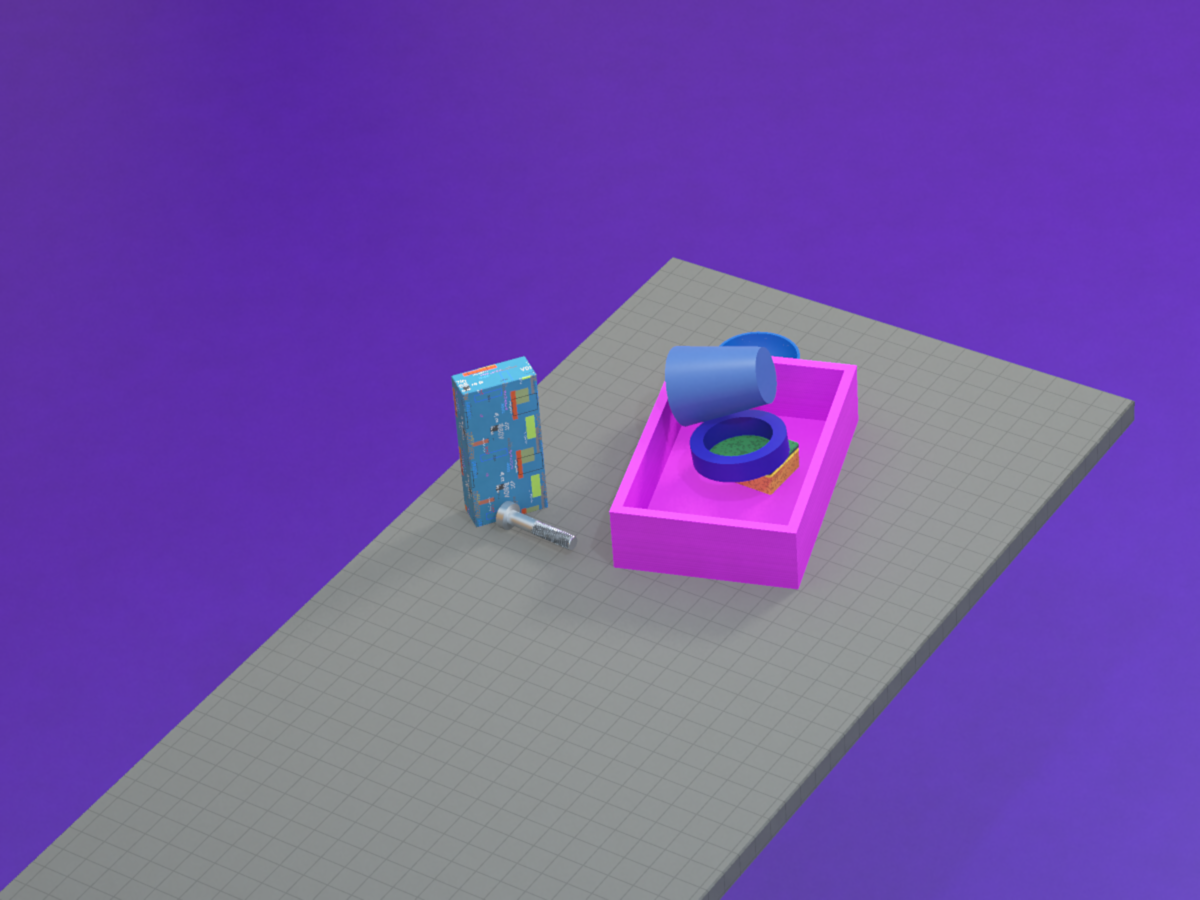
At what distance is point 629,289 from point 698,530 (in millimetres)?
1603

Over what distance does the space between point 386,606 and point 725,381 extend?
0.434 meters

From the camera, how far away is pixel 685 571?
4.203m

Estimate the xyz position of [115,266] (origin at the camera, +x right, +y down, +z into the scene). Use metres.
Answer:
(-0.711, -0.269, 5.865)

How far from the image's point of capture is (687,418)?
4.294 m

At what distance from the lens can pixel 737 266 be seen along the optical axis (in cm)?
576.5

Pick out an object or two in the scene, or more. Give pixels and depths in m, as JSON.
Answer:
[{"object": "box", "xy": [499, 439], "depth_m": 4.239}]

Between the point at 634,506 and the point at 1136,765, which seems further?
the point at 1136,765

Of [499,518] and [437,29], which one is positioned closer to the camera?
[499,518]

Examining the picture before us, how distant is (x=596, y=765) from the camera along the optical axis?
3.977 meters

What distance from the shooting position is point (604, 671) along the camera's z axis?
4.091 metres

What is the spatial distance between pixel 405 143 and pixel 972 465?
6.399 ft

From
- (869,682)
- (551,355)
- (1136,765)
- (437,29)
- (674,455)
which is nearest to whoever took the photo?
(869,682)

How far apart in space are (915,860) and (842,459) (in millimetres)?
639

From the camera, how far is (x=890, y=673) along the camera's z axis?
4.061 metres

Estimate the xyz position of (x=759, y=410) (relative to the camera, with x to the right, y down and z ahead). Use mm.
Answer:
(172, -43, 4322)

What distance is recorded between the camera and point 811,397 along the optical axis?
4.390 metres

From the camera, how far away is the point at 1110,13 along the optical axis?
6258 mm
